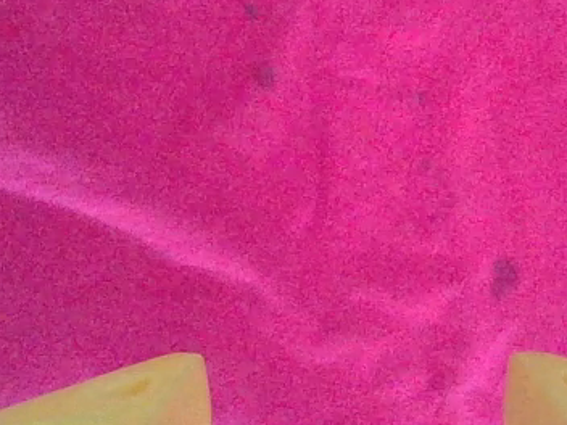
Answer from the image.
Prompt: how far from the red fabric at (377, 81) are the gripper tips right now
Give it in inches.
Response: roughly 4.3 inches

